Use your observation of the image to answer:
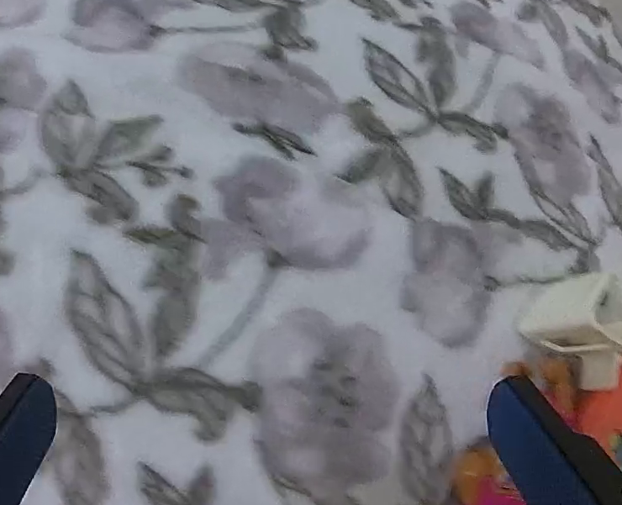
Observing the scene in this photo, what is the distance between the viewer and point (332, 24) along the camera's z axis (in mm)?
266

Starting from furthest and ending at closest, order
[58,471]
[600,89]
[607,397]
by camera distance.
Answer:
[600,89]
[607,397]
[58,471]

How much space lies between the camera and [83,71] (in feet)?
0.730

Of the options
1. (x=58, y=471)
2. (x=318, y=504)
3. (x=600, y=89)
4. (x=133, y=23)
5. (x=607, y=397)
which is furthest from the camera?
(x=600, y=89)

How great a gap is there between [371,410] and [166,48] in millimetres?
197

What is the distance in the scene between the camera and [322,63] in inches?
10.05

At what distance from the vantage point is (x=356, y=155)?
0.791 ft

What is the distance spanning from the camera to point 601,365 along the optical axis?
212mm

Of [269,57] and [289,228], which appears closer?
[289,228]

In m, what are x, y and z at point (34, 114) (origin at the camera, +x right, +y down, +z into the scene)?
(-0.129, -0.064, 0.211)

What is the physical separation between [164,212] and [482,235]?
15.0 centimetres

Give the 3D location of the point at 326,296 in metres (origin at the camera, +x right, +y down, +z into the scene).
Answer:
(0.007, 0.019, 0.218)

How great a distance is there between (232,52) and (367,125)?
7.8 cm

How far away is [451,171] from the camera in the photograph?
252mm

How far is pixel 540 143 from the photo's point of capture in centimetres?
27.3

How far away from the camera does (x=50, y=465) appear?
171mm

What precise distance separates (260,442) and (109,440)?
59 millimetres

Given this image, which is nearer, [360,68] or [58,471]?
[58,471]

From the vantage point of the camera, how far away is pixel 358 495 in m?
0.196

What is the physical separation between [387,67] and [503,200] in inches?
3.67

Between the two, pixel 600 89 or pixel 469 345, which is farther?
pixel 600 89

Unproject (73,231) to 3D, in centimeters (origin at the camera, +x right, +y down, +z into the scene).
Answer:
(-9.9, -0.8, 20.1)

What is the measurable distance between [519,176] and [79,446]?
9.75 inches
